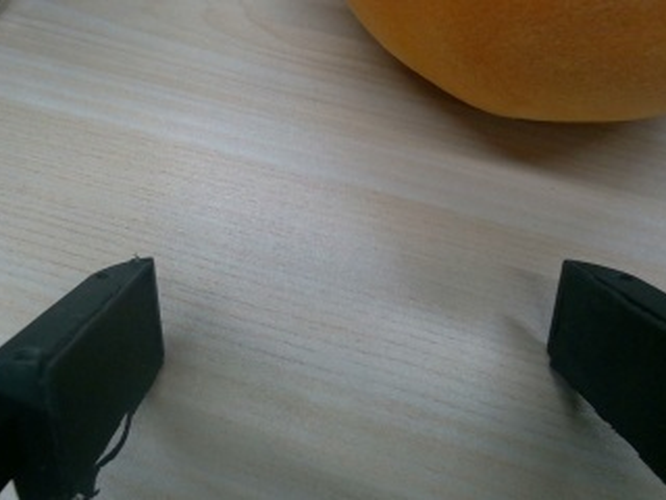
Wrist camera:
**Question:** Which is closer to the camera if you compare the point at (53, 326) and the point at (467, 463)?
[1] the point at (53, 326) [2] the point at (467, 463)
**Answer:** [1] the point at (53, 326)

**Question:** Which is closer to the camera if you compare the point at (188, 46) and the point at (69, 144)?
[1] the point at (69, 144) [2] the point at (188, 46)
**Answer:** [1] the point at (69, 144)

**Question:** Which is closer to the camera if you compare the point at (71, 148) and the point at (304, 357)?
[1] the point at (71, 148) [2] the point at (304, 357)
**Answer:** [2] the point at (304, 357)

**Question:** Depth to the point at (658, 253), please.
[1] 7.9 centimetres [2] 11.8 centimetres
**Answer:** [2] 11.8 centimetres

